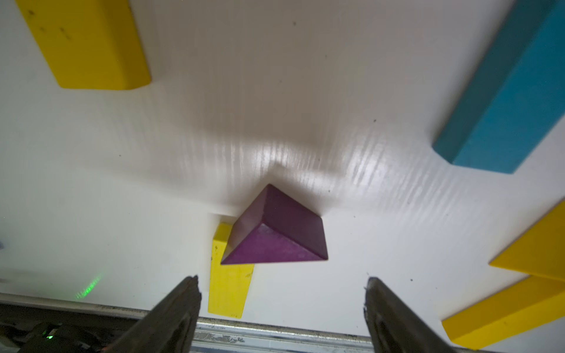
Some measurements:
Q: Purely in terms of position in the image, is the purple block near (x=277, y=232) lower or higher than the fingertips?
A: Higher
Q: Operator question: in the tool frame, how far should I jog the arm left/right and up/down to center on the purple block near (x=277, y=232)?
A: 2 millimetres to the left; 24 millimetres up
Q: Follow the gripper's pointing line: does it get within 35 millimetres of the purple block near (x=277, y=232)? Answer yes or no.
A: Yes
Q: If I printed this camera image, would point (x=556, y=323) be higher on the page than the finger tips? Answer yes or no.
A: No
